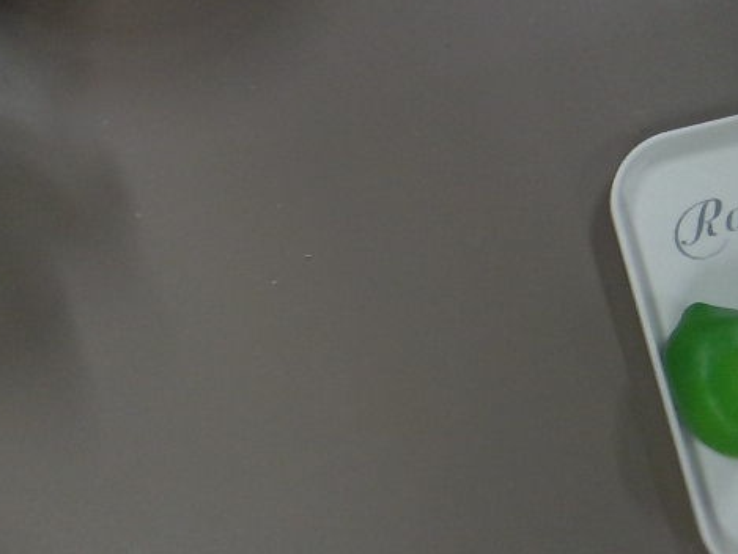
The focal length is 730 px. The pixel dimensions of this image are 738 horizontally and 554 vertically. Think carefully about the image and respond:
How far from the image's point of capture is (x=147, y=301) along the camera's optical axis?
1.232ft

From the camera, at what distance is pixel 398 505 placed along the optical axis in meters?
0.361

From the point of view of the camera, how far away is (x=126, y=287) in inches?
14.83

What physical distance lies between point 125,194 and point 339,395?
0.502ft

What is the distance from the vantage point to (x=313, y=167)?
0.378 meters

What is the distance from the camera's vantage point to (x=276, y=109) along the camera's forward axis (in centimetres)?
38.2

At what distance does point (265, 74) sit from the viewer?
383 mm

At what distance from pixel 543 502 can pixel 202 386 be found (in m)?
0.180

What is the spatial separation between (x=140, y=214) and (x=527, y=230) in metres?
0.199

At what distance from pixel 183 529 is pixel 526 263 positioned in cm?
21.9

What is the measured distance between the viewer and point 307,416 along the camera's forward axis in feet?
1.204

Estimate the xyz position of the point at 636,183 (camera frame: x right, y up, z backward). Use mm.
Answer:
(132, 46, -367)

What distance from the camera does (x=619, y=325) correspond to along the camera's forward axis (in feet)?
1.196

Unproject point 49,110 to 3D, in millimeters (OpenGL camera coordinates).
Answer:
(-169, 88, -386)

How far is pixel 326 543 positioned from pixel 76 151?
0.240 meters

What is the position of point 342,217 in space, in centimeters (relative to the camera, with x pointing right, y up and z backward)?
(-1.4, 3.0, -37.5)

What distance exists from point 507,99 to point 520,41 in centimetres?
3.1

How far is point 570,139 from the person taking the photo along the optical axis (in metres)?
0.374
